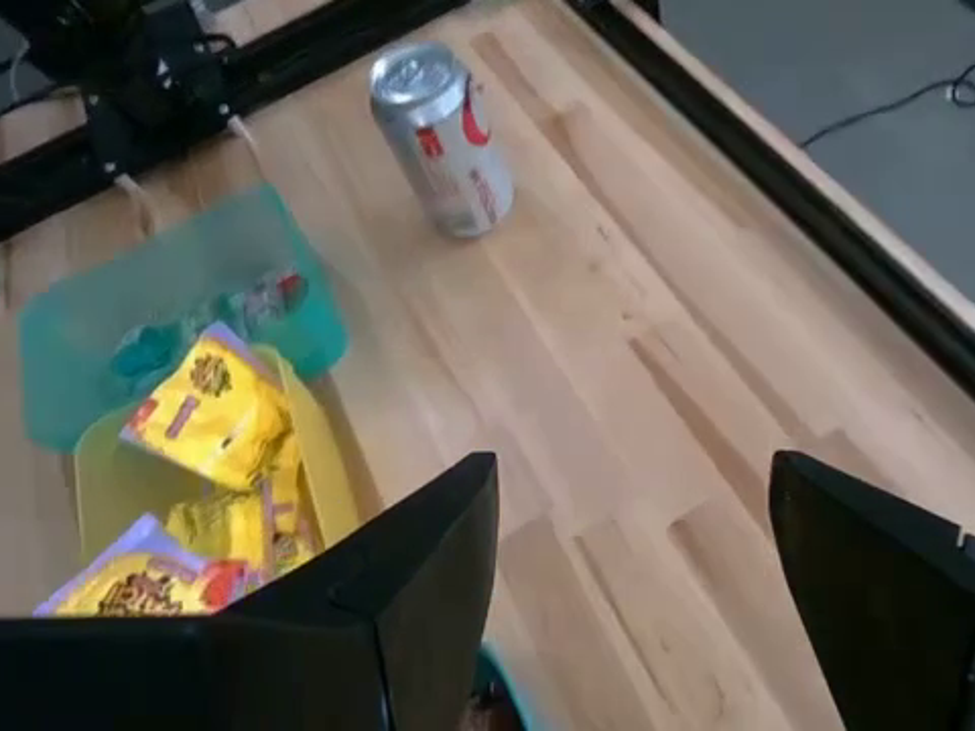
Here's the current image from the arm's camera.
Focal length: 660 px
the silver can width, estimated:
6.0 centimeters
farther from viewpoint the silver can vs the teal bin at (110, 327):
The teal bin
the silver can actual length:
12.6 centimeters
